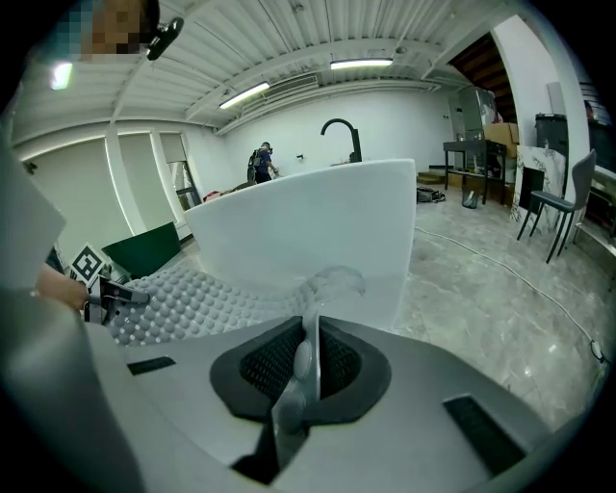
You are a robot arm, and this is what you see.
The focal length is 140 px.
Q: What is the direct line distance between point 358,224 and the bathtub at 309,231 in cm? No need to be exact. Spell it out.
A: eleven centimetres
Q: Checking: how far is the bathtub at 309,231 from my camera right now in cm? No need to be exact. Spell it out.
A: thirty-four centimetres
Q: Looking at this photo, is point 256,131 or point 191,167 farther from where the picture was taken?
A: point 256,131
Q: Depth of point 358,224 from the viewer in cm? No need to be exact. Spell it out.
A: thirty-one centimetres
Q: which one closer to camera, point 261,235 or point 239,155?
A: point 261,235
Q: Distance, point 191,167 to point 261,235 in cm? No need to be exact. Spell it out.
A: four hundred seventeen centimetres
